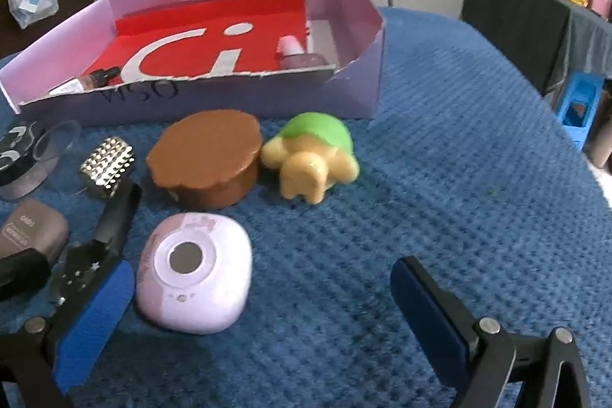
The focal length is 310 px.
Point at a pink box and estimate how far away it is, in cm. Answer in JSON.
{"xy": [81, 47], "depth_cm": 30.9}
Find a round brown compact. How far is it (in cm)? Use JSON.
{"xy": [205, 157], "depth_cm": 15.1}
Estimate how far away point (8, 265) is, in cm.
10.3
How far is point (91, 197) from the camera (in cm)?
17.2
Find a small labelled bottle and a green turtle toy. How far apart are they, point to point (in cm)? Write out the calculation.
Small labelled bottle: at (95, 79), depth ≈ 24.9 cm
Green turtle toy: at (312, 150), depth ≈ 14.0 cm
Offset across the image ≈ 19.1 cm
Depth offset = 24.9 − 14.0 = 10.9 cm
Straight-line distance = √(offset across the image² + depth offset²) = √(19.1² + 10.9²) = 22.0 cm
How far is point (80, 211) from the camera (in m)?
0.165
